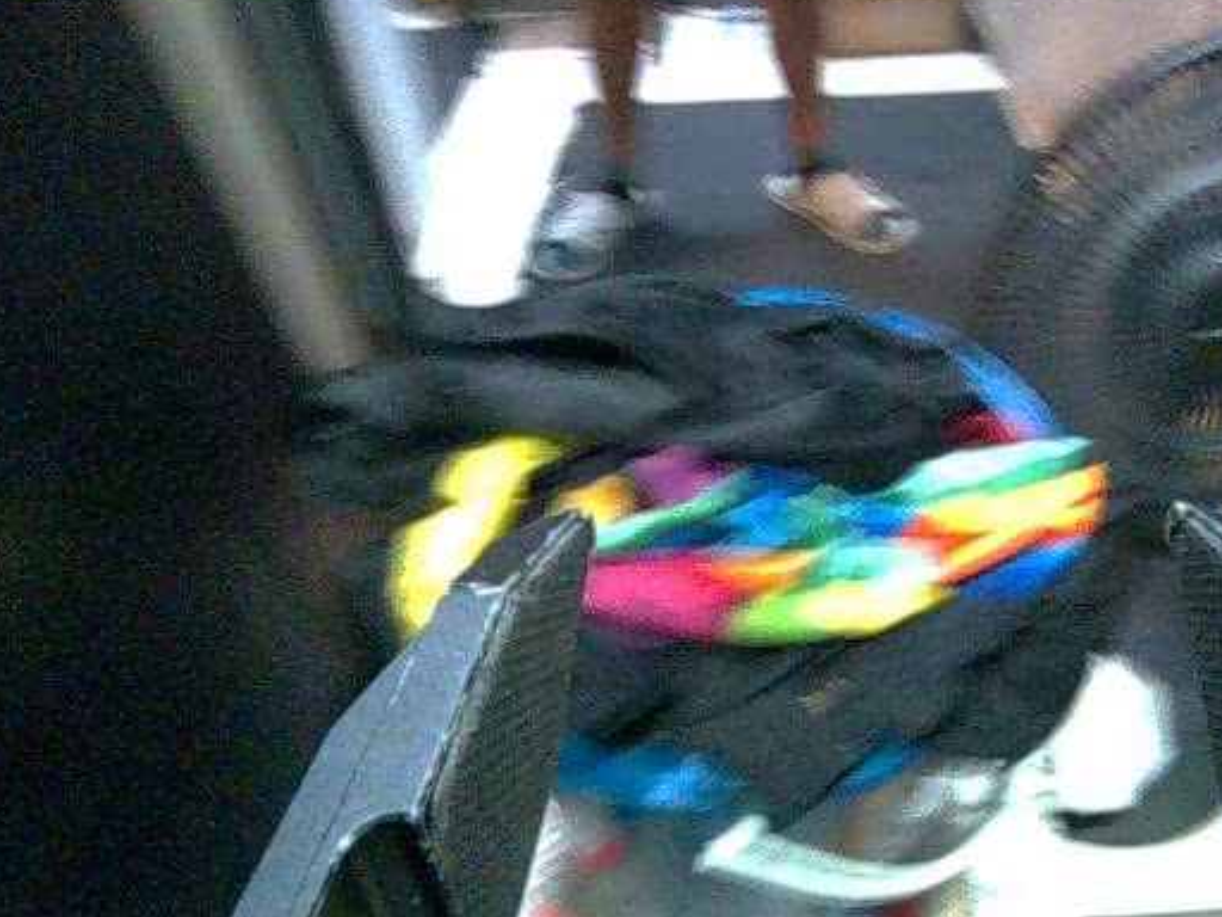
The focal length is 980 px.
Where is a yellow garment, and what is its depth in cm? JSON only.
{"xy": [480, 481], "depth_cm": 39.3}
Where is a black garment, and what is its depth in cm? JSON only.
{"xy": [624, 364], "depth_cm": 42.7}
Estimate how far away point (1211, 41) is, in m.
0.53
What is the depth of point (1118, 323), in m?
0.61
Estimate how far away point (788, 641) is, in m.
0.36
